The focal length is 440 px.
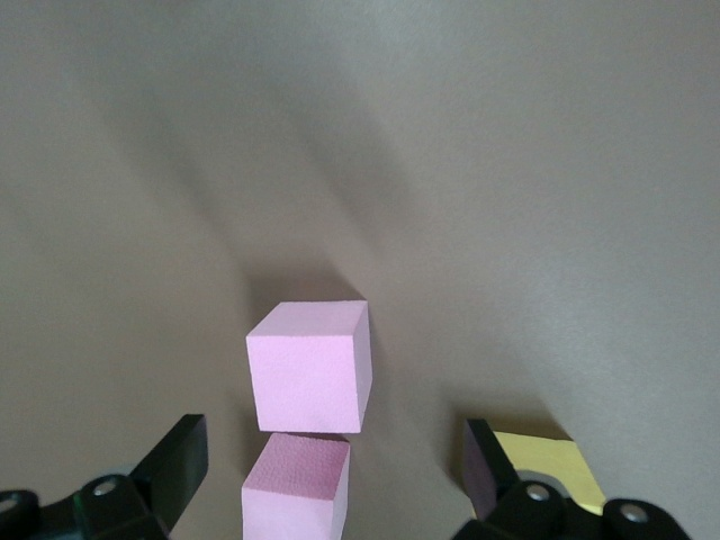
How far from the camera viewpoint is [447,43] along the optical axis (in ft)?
0.82

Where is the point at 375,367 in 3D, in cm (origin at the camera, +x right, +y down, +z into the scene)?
(0.8, 6.4, 30.4)

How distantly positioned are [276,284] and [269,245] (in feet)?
0.09

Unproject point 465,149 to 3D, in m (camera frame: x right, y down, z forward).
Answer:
(0.061, -0.075, 0.261)

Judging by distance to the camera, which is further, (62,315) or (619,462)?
(62,315)

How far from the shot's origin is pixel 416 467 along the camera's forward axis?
31.8cm

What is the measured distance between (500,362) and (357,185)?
150 millimetres

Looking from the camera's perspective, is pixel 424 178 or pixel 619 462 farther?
pixel 619 462

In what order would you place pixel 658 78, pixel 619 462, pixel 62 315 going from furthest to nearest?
1. pixel 62 315
2. pixel 619 462
3. pixel 658 78

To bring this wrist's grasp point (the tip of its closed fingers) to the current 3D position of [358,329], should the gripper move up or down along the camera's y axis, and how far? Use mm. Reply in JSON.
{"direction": "up", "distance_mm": 31}

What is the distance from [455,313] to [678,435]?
0.553 feet

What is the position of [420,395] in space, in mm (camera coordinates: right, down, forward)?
(39, 84, 304)

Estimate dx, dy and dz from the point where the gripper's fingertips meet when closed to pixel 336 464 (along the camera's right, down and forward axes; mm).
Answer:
(-8, 68, 134)

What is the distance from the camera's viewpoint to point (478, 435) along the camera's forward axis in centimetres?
13.5

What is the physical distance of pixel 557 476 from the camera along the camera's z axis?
0.26 metres

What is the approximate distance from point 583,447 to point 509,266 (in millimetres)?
139

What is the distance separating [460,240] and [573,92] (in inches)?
4.10

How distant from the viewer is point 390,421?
312 millimetres

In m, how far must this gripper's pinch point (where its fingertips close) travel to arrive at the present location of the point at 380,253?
0.14

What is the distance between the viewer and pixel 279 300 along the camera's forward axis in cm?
30.2

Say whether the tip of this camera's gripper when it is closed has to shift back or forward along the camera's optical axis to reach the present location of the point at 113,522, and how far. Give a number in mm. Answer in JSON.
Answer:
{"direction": "back", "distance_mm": 74}

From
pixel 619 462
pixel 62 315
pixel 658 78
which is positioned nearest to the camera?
pixel 658 78

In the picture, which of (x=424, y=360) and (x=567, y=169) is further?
(x=424, y=360)

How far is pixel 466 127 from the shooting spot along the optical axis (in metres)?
0.26

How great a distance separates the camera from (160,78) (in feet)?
0.91

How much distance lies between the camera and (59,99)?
0.29 metres
